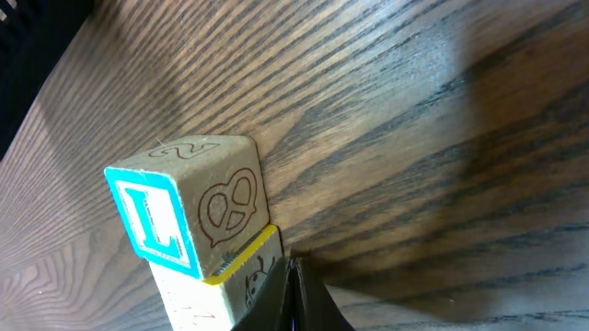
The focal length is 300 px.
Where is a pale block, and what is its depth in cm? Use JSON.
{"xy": [187, 187], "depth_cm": 6.8}
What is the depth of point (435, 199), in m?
0.068
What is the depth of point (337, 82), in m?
0.070
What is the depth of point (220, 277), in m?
0.079
